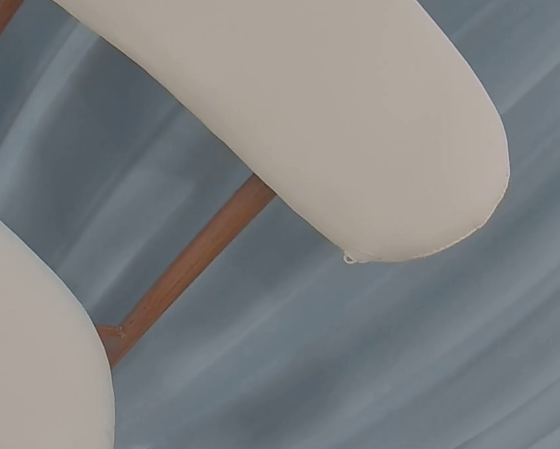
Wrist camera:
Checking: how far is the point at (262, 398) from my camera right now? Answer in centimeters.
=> 51.5 cm
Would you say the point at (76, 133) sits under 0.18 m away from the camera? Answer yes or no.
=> no
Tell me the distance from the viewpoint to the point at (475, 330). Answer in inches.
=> 17.6 in
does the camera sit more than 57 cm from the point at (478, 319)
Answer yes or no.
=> no
